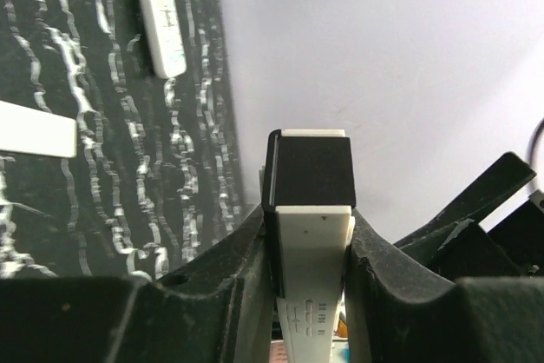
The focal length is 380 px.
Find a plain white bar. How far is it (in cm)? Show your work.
Pixel: (3, 126)
Endpoints: (12, 151), (16, 105)
Size in the image = √((16 − 12)² + (151 − 105)²) = 46 px
True size ≈ 2.8 cm
Distance from the camera = focal length × true size / size in the image = 380 × 2.8 / 46 = 23.1 cm
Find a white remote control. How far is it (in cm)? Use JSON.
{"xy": [161, 51], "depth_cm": 38.3}
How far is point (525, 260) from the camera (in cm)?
24.8
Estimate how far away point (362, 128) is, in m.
0.752
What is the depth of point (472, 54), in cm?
69.1
